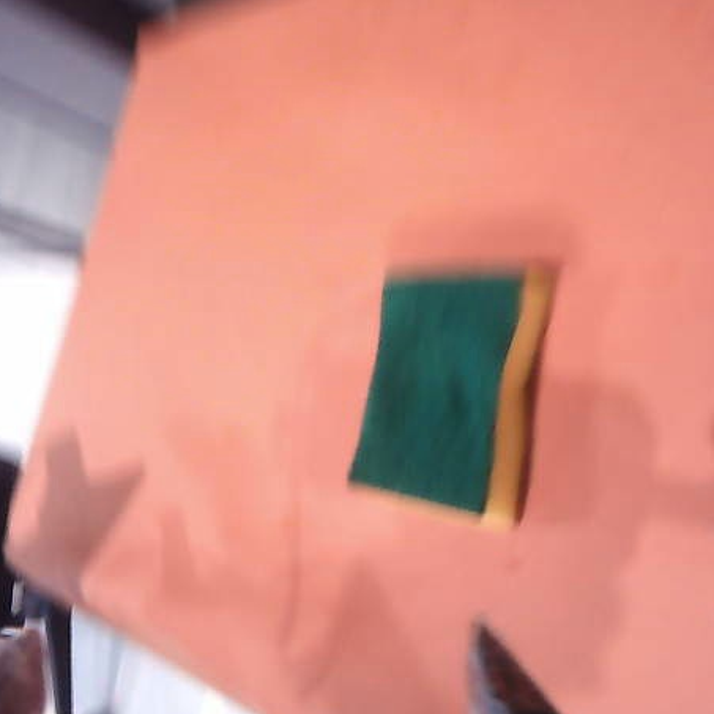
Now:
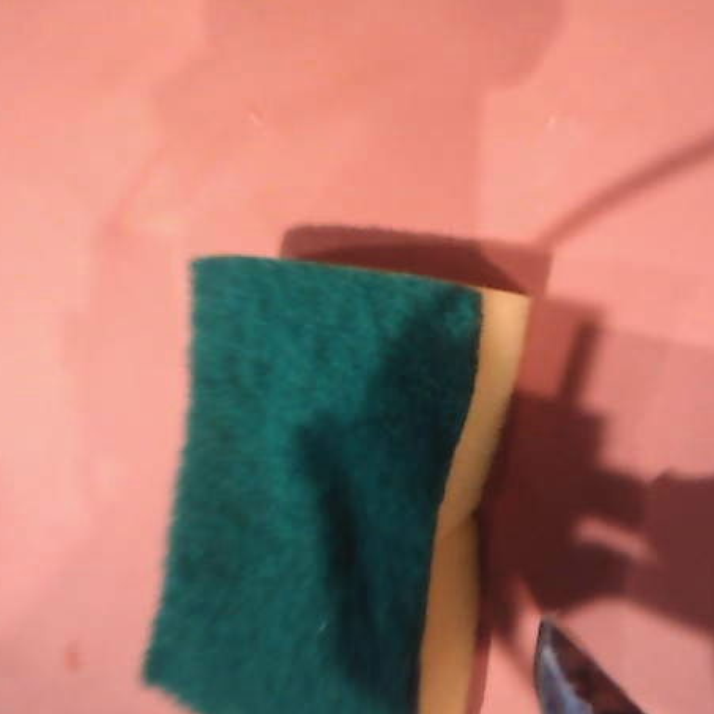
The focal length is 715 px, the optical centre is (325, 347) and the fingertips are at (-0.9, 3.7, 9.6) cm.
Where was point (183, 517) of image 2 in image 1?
[373, 397]
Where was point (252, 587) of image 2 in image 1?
[411, 419]
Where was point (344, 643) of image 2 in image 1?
[456, 439]
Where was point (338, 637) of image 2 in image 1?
[453, 439]
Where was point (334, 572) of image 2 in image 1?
[451, 410]
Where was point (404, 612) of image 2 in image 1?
[485, 426]
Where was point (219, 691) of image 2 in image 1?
[392, 472]
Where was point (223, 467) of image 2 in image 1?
[396, 368]
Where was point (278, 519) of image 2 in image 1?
[424, 388]
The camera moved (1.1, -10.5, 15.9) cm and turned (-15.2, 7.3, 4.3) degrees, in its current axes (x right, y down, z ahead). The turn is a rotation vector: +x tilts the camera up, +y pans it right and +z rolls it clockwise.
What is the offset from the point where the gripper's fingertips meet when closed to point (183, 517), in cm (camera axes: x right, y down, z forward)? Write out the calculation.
In image 1: (373, 397)
Lens distortion: small
Corrected for the turn = (373, 397) rotated by (15.2, -7.3, -4.3) degrees = (278, 205)
Shift in y = 205 − 517 = -312 px
Pixels from centre = 205 − 347 = -142 px
Depth = (focal length × move down − pixels from centre × move ahead) ÷ shift = (715 × (-10.5) − (-142) × 15.9) ÷ (-312) = (-7507.5 − (-2257.8)) ÷ (-312) = -5249.7 ÷ (-312) = 16.8 cm
Right of the camera = (x − centre x) × depth ÷ focal length = (183 − 325) × 16.8 ÷ 715 = -3.3 cm
Down from the camera = (y − centre y) × depth ÷ focal length = (517 − 347) × 16.8 ÷ 715 = 4.0 cm
From the fingertips = (right, down, depth) − fingertips = (-3.3, 4.0, 16.8) − (-0.9, 3.7, 9.6) = (-2.4, 0.3, 7.2) cm
Between the fingers? no
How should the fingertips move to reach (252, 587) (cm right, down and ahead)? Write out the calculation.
In image 1: (411, 419)
Lens distortion: small
Corrected for the turn = (411, 419) rotated by (15.2, -7.3, -4.3) degrees = (317, 225)
Shift in y = 225 − 587 = -362 px
Pixels from centre = 225 − 347 = -122 px
Depth = (focal length × move down − pixels from centre × move ahead) ÷ shift = (715 × (-10.5) − (-122) × 15.9) ÷ (-362) = (-7507.5 − (-1939.8)) ÷ (-362) = -5567.7 ÷ (-362) = 15.4 cm
Right of the camera = (x − centre x) × depth ÷ focal length = (252 − 325) × 15.4 ÷ 715 = -1.6 cm
Down from the camera = (y − centre y) × depth ÷ focal length = (587 − 347) × 15.4 ÷ 715 = 5.2 cm
From the fingertips = (right, down, depth) − fingertips = (-1.6, 5.2, 15.4) − (-0.9, 3.7, 9.6) = (-0.7, 1.5, 5.8) cm
Between the fingers? no
